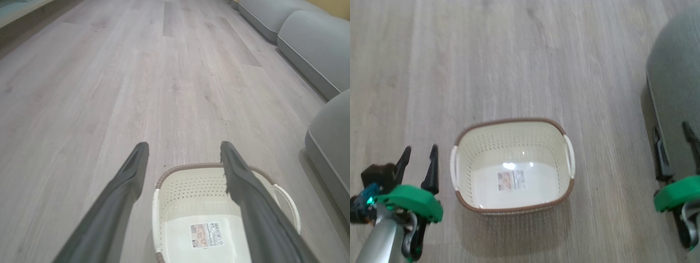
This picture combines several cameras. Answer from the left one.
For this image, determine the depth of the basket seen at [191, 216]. 50.5 cm.
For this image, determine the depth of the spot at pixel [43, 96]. 79.2 cm.
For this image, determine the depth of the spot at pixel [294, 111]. 93.0 cm.
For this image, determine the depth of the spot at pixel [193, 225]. 48.9 cm.
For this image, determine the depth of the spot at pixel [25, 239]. 44.8 cm.
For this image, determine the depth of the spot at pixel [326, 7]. 160.5 cm.
